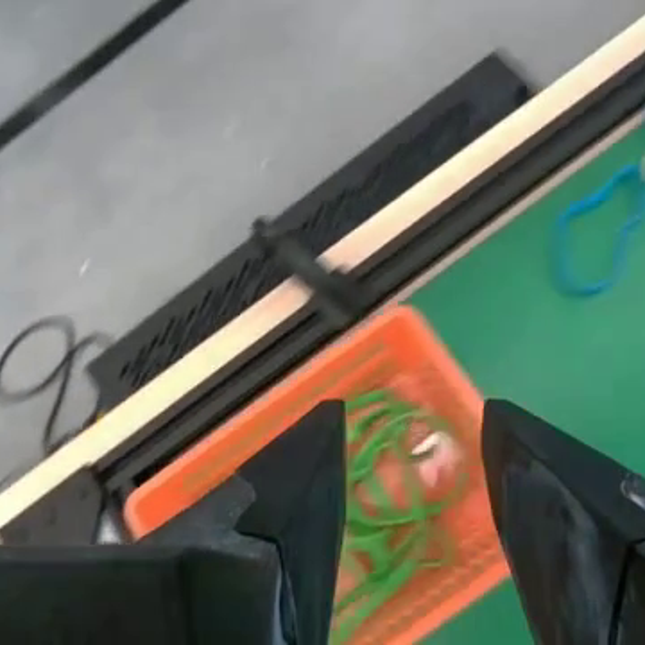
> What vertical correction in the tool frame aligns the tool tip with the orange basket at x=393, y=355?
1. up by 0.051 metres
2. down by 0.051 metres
2
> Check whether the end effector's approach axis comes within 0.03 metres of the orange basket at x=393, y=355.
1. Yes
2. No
2
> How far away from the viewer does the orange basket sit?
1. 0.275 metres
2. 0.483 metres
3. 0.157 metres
1
